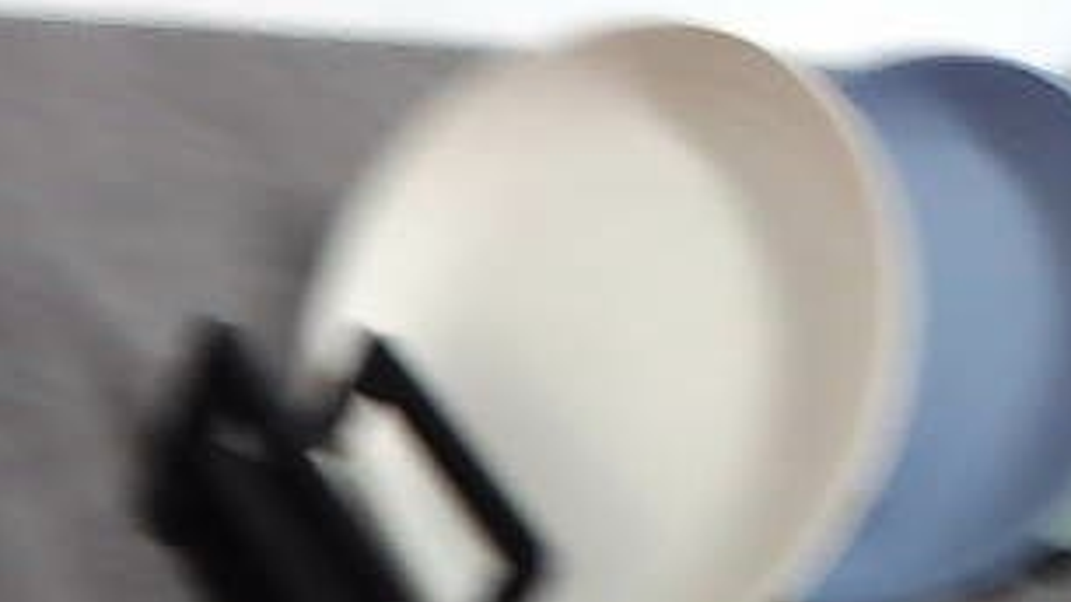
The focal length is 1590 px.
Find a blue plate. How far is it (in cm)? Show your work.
Position in the image: (1037, 229)
Edge pixels: (973, 590), (1004, 62)
Size in pixels = √((1004 - 973)² + (590 - 62)²) = 529 px
True size ≈ 17.9 cm
Depth = focal length · true size / size in pixels = 1590 · 17.9 / 529 = 53.8 cm
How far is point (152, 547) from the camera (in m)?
0.488
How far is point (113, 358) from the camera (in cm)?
54.9
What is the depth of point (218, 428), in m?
0.474
